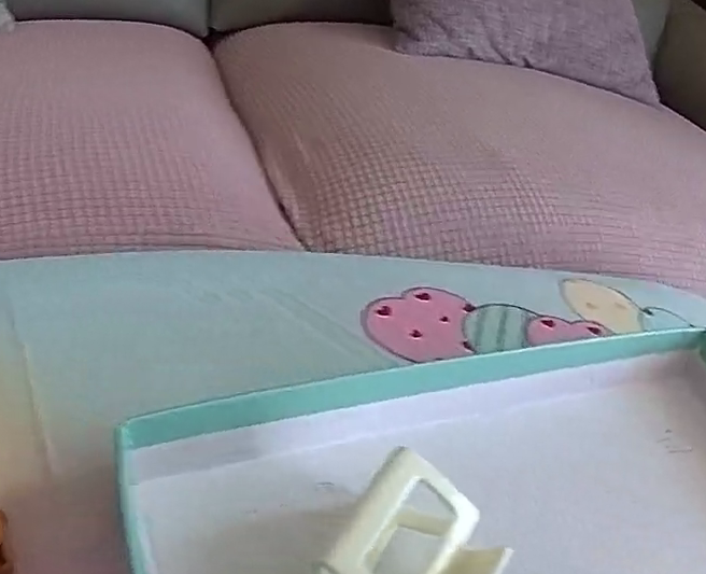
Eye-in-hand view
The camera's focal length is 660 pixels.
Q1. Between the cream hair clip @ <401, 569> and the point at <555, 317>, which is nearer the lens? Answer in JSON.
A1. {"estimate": "cream hair clip @ <401, 569>"}

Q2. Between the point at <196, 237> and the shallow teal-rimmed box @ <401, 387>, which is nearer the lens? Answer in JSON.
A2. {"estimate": "shallow teal-rimmed box @ <401, 387>"}

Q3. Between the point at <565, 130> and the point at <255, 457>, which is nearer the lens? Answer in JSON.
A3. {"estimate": "point at <255, 457>"}

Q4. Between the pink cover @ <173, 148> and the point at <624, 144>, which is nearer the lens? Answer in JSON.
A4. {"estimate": "pink cover @ <173, 148>"}

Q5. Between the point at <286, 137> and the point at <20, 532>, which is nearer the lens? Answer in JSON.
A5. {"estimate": "point at <20, 532>"}

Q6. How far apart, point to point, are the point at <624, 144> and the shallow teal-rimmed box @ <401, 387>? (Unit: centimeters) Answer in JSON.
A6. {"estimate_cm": 51.5}

